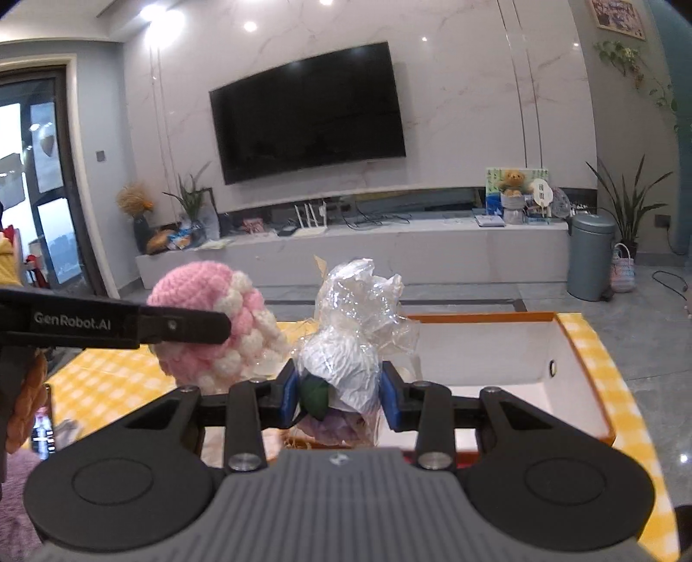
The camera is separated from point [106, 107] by 6 ft.
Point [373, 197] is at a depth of 6 ft.
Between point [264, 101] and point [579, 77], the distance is 6 ft.
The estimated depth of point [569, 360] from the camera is 1 ft.
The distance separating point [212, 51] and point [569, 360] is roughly 8 ft.
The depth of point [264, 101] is 6 ft.
